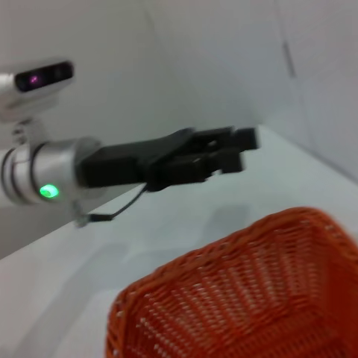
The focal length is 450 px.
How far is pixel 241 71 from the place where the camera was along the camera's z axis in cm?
68.0

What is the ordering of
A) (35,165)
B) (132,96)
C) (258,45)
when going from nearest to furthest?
(35,165), (258,45), (132,96)

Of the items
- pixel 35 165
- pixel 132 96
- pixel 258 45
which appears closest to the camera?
pixel 35 165

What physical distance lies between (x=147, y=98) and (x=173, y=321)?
2.152 ft

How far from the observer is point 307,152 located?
632 millimetres

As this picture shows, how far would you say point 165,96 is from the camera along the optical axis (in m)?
1.013

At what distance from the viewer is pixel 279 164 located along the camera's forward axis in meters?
0.650

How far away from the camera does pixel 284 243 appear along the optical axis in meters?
0.409

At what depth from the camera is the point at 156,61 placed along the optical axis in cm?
97.4

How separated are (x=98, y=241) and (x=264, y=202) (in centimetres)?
26.6

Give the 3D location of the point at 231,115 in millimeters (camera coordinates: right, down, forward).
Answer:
(96, -117, 823)

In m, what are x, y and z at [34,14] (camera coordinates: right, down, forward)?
(-0.263, -0.301, 0.853)

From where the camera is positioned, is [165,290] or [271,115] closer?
[165,290]

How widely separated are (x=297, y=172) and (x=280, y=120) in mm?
84

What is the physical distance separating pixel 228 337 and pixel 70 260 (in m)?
0.334

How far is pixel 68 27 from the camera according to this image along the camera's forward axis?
2.894 ft

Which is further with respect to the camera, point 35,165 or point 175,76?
point 175,76

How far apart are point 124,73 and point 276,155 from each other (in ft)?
1.402

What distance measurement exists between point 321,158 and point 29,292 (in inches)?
17.87

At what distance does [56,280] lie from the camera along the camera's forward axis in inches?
26.39

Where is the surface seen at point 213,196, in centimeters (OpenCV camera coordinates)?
(5.1, 2.5, 65.9)

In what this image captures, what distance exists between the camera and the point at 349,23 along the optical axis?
393 mm
